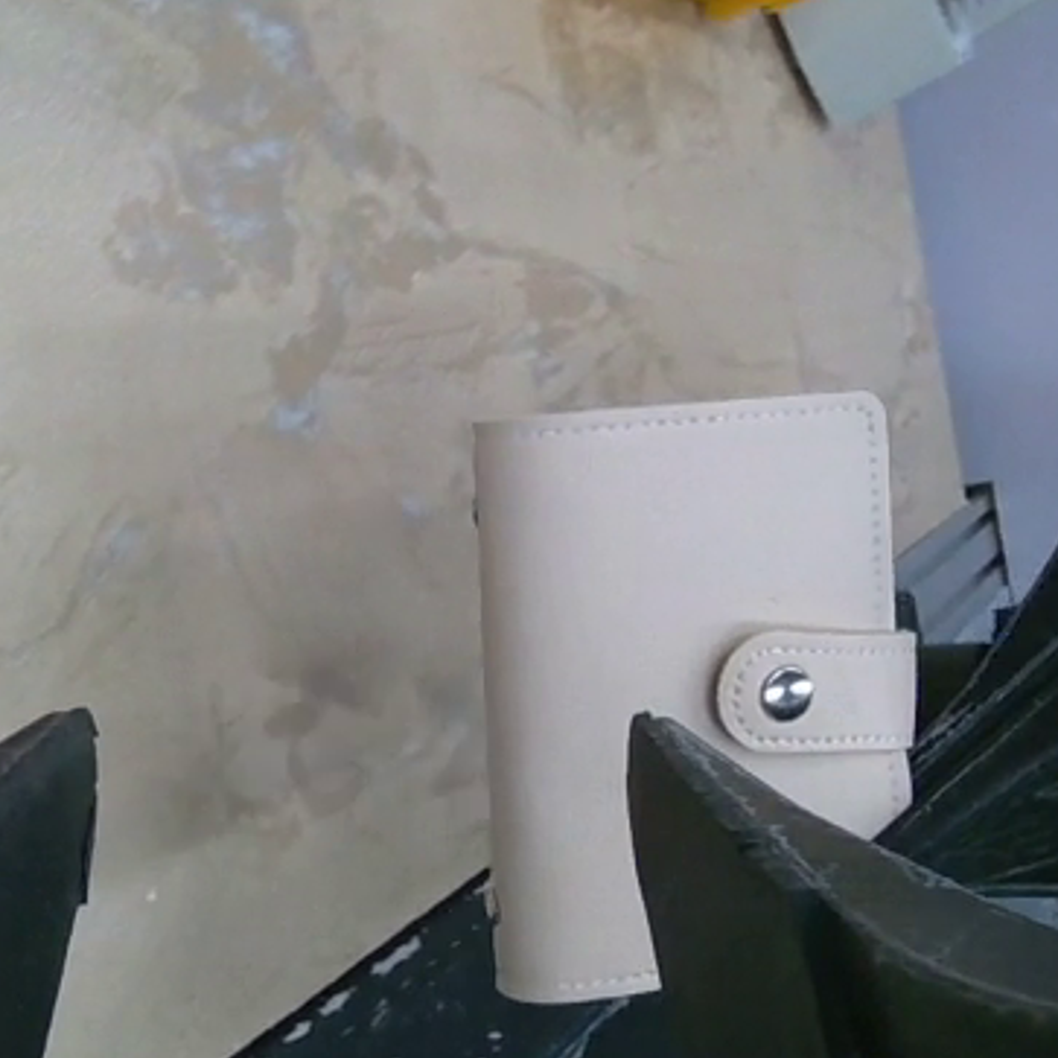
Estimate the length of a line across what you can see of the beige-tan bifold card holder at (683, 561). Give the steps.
Real size ~ 7.6 cm
Edge pixels: (489, 707), (914, 689)
Apparent size = sqrt((914 - 489)**2 + (707 - 689)**2) = 425 px
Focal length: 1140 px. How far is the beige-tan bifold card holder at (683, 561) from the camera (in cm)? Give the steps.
Distance = focal length * real size / apparent size = 1140 * 7.6 / 425 = 20.4 cm
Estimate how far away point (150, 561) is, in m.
0.256
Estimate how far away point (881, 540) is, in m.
0.200
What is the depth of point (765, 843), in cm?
9.7
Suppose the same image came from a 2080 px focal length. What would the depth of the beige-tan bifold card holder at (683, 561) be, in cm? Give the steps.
Distance = focal length * real size / apparent size = 2080 * 7.6 / 425 = 37.2 cm
